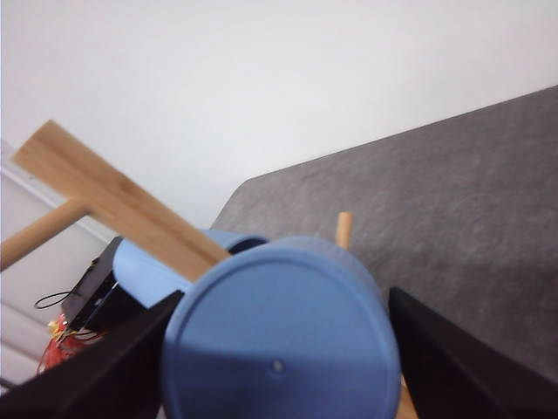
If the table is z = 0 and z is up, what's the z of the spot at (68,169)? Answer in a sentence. Its height is 32.1 cm.
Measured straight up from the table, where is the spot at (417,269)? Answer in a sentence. It's 0.0 cm up.
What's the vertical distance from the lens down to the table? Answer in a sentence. The camera is at 32.0 cm.
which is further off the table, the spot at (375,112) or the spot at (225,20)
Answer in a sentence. The spot at (225,20) is higher.
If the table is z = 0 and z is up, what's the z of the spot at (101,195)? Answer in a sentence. It's 30.4 cm up.
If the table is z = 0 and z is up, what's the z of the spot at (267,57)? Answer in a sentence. Its height is 21.8 cm.
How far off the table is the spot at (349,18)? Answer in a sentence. It's 19.5 cm up.
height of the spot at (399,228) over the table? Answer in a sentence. It's 0.0 cm up.
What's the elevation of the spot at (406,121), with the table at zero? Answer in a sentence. Its height is 1.9 cm.
